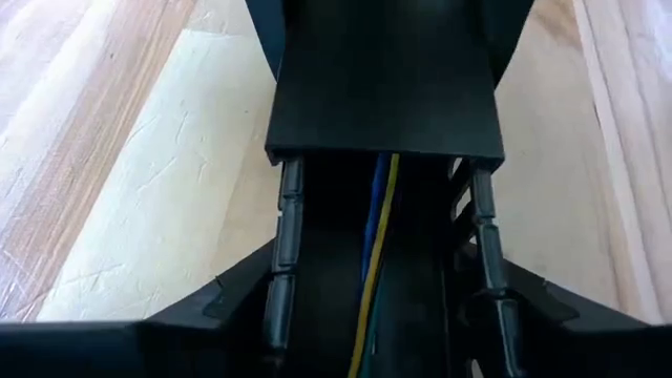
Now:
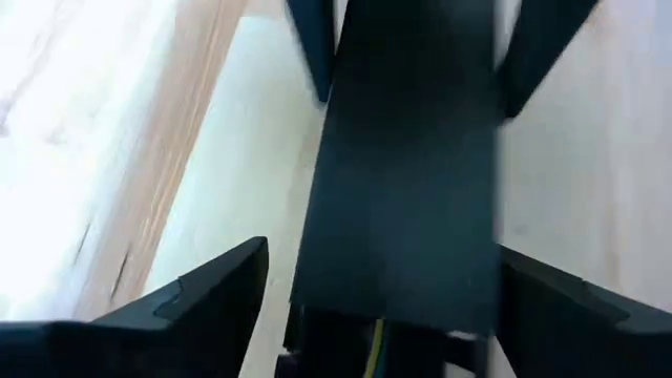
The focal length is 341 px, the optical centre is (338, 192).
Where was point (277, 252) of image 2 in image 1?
hidden
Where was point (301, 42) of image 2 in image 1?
moved
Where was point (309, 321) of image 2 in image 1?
moved
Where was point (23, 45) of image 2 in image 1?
out of view
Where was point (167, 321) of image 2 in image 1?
on the gripper
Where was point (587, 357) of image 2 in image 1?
on the gripper
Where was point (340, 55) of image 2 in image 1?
moved
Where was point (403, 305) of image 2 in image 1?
moved
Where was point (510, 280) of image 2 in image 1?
on the gripper
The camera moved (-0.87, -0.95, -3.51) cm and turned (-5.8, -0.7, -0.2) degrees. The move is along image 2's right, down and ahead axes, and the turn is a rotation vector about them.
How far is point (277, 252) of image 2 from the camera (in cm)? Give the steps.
Same point in image 1: hidden, so can't triangulate
Depth ≈ 14.5 cm
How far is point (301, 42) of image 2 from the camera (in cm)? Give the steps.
Same point in image 1: it moved, so can't triangulate
Depth ≈ 11.4 cm
